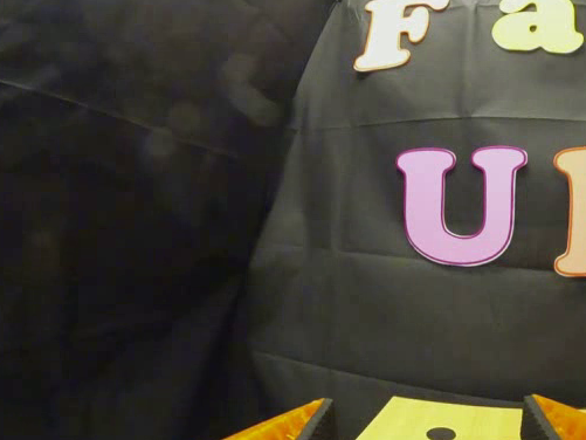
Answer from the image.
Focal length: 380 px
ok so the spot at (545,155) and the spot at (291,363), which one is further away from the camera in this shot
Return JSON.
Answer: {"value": "spot at (291,363)"}
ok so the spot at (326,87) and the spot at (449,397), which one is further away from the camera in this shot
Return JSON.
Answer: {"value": "spot at (326,87)"}
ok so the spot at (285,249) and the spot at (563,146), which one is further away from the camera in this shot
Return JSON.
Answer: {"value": "spot at (285,249)"}
